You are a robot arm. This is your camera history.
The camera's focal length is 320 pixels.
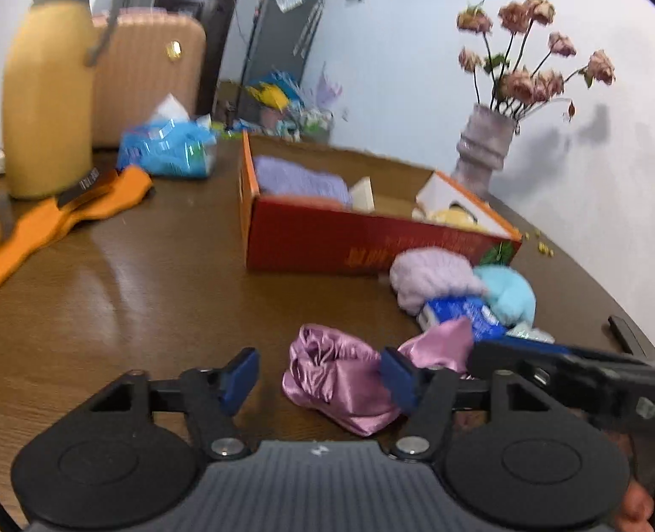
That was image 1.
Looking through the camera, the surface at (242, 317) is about 22.2cm away.
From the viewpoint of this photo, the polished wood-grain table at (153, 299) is 21.0cm away.
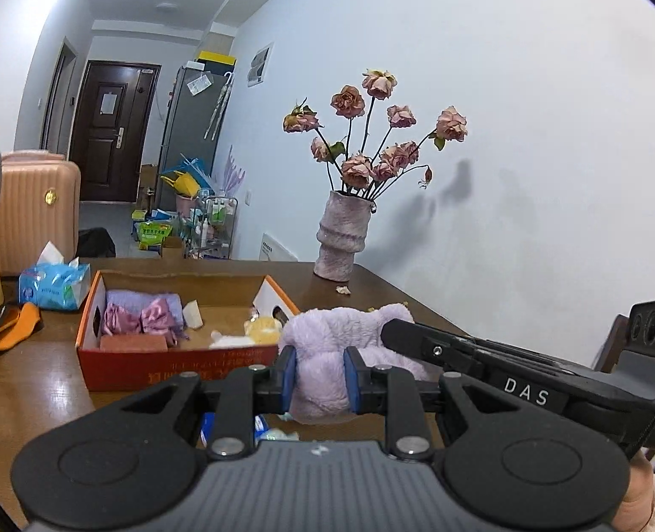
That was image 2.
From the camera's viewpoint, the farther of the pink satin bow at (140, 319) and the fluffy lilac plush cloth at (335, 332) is the pink satin bow.
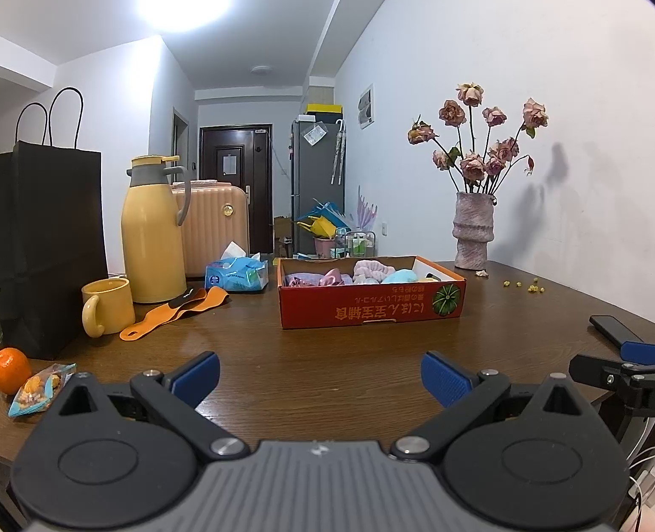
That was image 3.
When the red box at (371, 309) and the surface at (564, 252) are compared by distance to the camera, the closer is the red box at (371, 309).
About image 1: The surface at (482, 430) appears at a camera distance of 6.0cm.
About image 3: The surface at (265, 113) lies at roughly 465.1cm from the camera.
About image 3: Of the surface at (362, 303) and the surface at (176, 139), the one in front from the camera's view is the surface at (362, 303).
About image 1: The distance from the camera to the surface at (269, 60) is 250.9cm.
